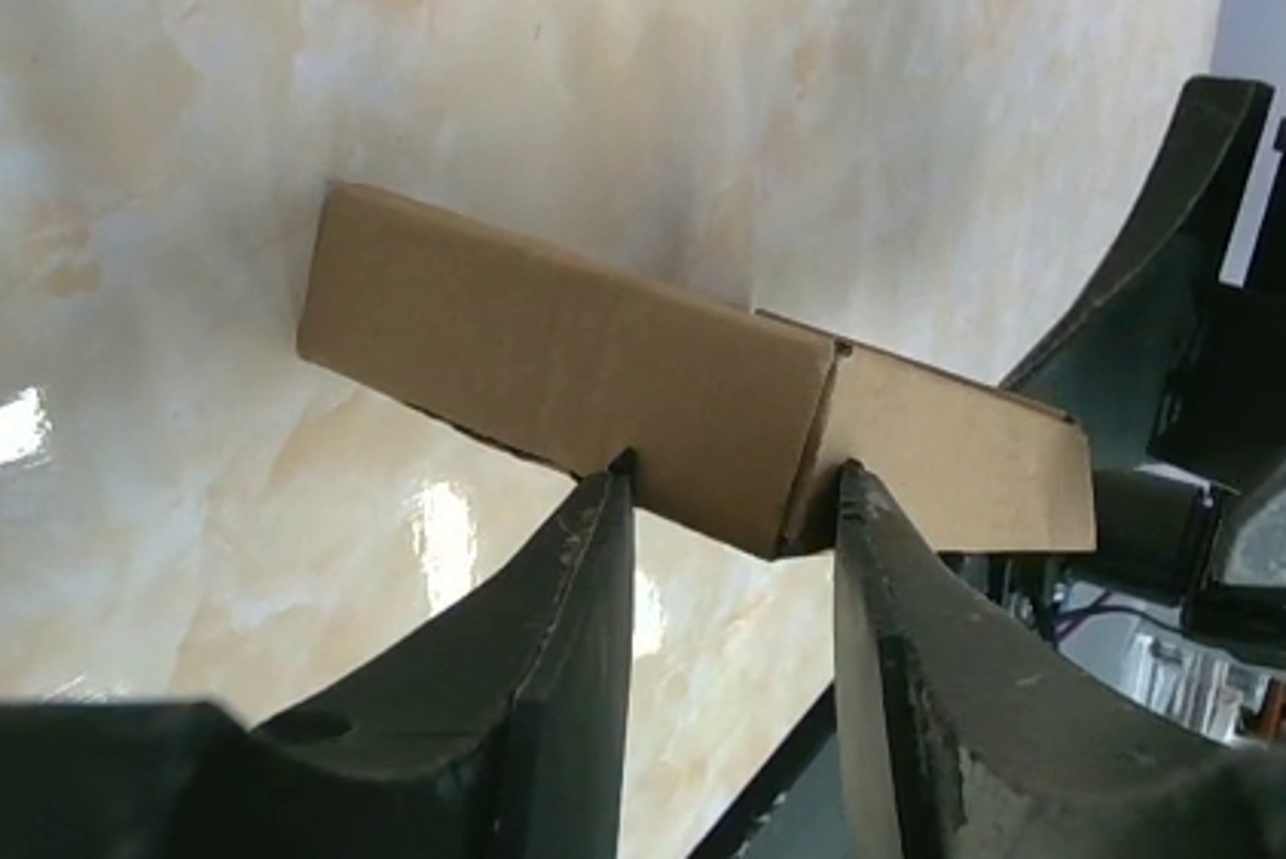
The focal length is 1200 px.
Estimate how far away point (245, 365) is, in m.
0.17
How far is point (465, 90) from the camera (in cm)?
19.0
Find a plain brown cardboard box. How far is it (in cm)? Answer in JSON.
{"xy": [554, 356], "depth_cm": 15.0}
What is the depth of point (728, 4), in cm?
24.9
